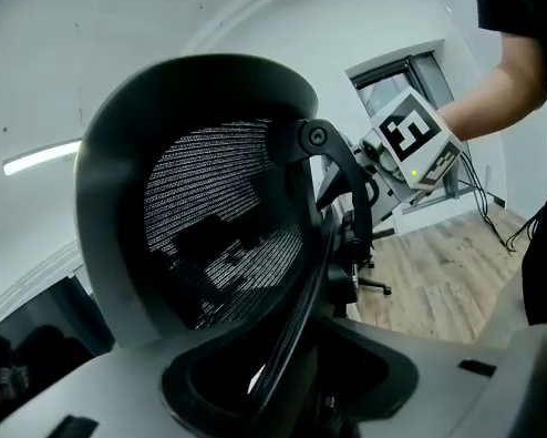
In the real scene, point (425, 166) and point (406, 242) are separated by 1926 mm, point to point.
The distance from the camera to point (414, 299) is 903 mm.
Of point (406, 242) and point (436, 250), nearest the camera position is point (436, 250).
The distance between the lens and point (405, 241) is 1528 mm.
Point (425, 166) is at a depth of 124 mm.
